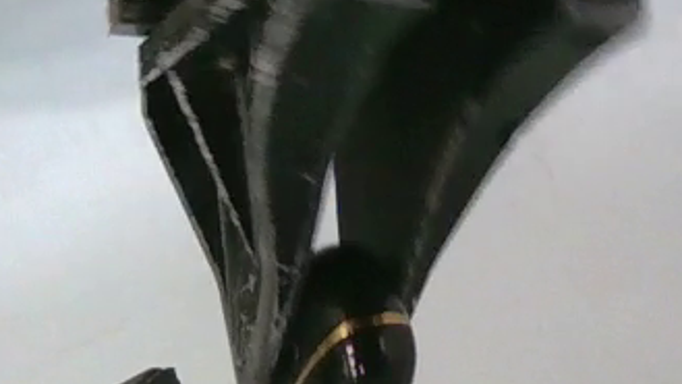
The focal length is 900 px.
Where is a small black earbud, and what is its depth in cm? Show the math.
Location: (347, 364)
Endpoints: (284, 342), (411, 382)
Size in the image = √((411 − 284)² + (382 − 342)²) = 133 px
Real size ≈ 3.1 cm
Distance = focal length × real size ÷ size in the image = 900 × 3.1 ÷ 133 = 21.0 cm
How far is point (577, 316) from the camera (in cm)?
46.4
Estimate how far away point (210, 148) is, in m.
0.199
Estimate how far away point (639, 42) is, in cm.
54.2
